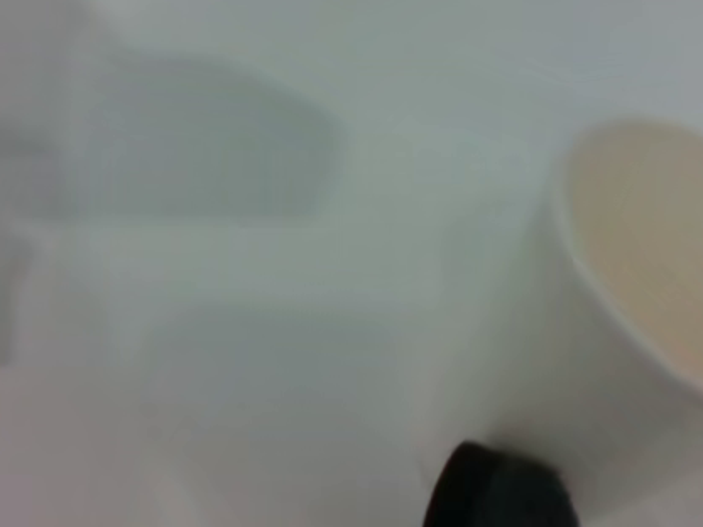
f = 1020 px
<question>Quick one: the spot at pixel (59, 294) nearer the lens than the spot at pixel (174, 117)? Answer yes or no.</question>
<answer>yes</answer>
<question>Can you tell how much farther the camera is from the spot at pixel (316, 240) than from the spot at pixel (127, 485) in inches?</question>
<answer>2.6 inches</answer>
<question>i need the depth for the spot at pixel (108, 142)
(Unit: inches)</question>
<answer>11.4 inches</answer>
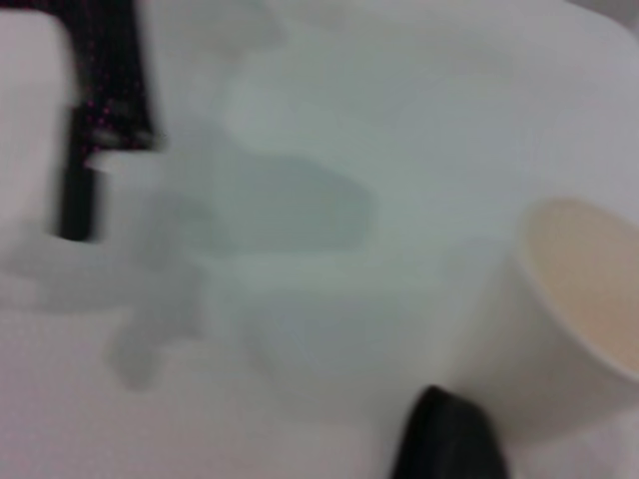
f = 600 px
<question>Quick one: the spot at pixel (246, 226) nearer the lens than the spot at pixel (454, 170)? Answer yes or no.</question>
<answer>yes</answer>
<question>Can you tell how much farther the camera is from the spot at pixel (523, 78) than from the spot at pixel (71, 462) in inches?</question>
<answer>11.5 inches</answer>
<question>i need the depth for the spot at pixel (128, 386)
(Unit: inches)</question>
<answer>8.8 inches</answer>
